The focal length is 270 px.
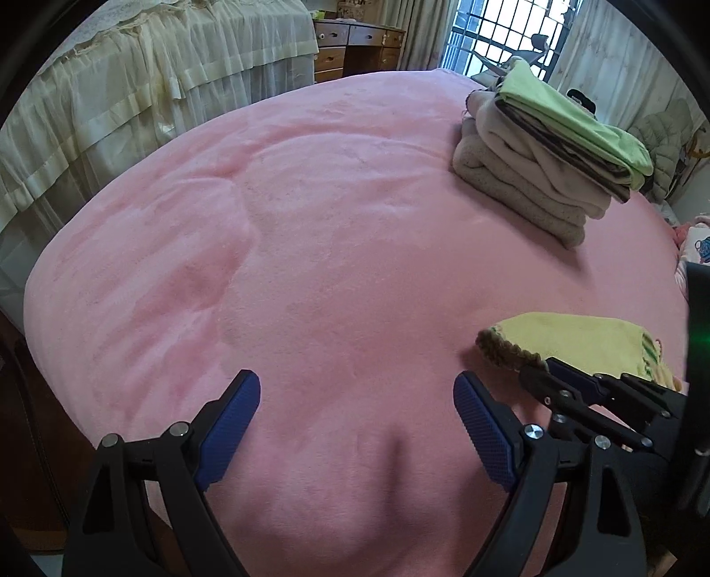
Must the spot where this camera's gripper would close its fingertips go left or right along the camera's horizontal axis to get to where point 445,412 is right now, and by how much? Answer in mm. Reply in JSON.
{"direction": "right", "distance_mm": 61}

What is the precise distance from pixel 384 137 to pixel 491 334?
0.313 meters

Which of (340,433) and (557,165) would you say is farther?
(557,165)

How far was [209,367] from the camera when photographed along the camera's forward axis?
0.517 ft

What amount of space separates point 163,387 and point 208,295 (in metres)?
0.076

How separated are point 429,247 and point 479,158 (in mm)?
191

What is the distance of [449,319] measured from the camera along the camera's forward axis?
0.202m

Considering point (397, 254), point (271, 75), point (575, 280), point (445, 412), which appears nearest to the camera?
point (445, 412)

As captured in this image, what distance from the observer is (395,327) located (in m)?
0.192

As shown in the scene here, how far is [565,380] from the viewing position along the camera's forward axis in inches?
5.49

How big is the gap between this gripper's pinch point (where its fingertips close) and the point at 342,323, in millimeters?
60

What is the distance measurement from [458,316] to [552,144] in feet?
0.828

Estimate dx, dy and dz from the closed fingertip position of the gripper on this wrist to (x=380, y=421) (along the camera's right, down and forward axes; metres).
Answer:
(0.016, 0.039, 0.025)

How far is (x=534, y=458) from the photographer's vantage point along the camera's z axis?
0.057 m

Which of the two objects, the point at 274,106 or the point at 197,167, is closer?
the point at 197,167

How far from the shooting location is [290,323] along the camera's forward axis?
0.181m

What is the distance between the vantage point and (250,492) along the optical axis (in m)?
0.120

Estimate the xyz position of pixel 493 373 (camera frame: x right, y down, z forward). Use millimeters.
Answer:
(106, 55, 184)

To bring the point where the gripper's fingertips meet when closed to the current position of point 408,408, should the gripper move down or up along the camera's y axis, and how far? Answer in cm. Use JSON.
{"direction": "down", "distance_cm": 3.4}

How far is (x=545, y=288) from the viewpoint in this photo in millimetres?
246

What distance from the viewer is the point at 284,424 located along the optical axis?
14.7cm

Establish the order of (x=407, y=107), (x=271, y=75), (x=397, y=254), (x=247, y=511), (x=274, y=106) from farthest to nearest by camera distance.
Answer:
(x=271, y=75) > (x=407, y=107) > (x=274, y=106) > (x=397, y=254) > (x=247, y=511)

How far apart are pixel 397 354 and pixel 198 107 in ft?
2.956

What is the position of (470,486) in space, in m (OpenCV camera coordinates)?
(0.076, 0.121, 0.137)

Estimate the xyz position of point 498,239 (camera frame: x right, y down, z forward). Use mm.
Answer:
(162, -69, 271)

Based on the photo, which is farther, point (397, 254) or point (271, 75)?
point (271, 75)

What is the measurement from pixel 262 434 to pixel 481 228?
286 mm
